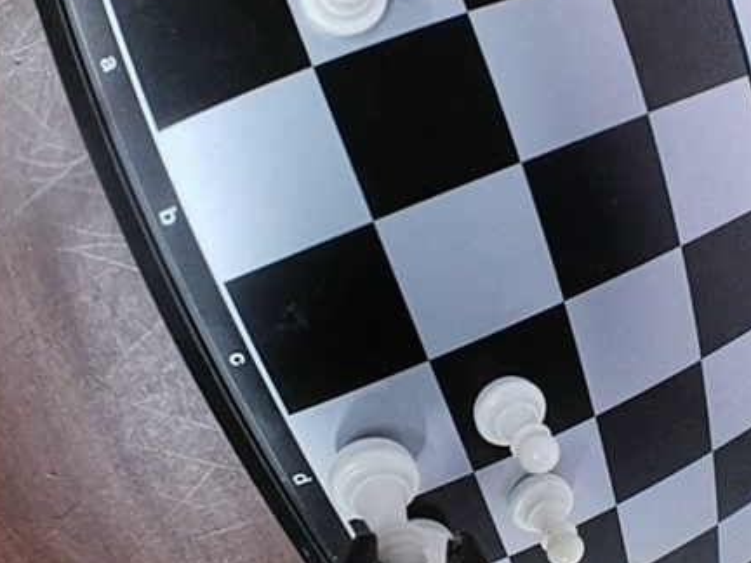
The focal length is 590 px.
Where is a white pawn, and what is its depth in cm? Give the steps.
Location: (508, 410)
Opposite edges: (484, 436), (543, 419)
Size in pixels = √((543 - 484)² + (436 - 419)²) = 61 px
Actual size ≈ 1.3 cm
Depth = focal length × actual size / size in pixels = 590 × 1.3 / 61 = 12.6 cm
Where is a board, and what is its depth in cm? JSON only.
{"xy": [628, 158], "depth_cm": 11.9}
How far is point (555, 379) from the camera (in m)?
0.127
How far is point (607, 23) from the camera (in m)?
0.112
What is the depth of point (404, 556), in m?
0.088
